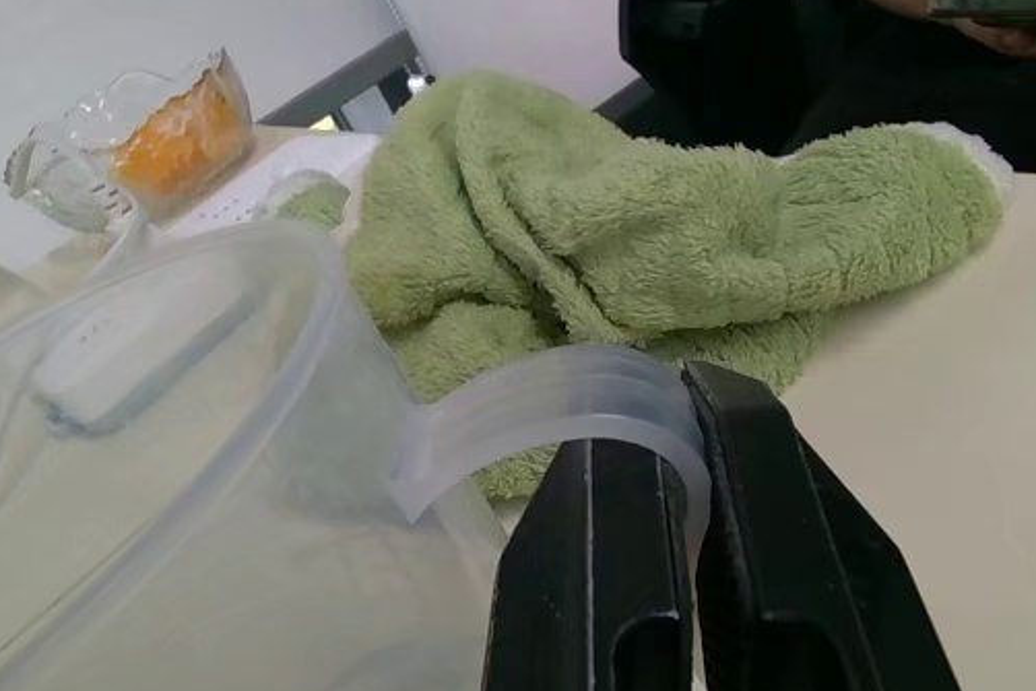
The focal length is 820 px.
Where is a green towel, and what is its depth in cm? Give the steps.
Location: (521, 229)
Endpoints: (351, 240), (996, 221)
Span in the image = √((996 - 351)² + (240 - 221)²) = 645 px
Real span ≈ 16.7 cm
Depth = focal length × real span / span in the image = 820 × 16.7 / 645 = 21.2 cm
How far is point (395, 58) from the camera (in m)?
0.885
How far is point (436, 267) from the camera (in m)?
0.206
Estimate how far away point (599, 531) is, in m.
0.066
